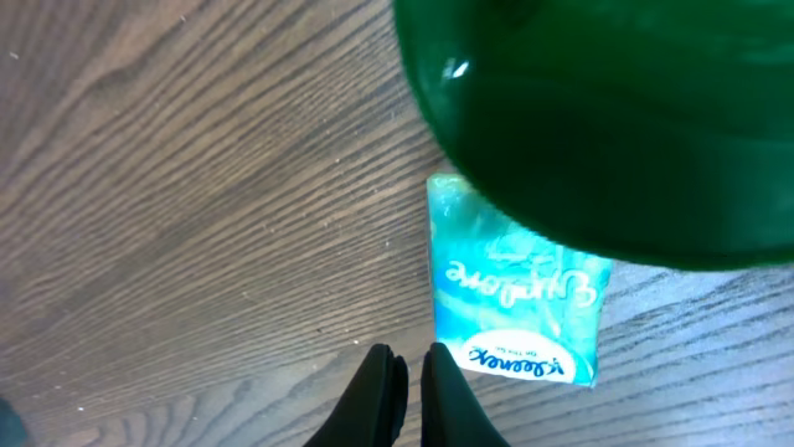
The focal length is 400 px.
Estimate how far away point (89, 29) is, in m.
0.160
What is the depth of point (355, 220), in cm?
15.9
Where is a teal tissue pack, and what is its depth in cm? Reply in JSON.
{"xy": [515, 304], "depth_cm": 12.1}
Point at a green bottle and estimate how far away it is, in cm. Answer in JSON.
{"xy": [608, 124], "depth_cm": 11.7}
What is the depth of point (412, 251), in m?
0.157
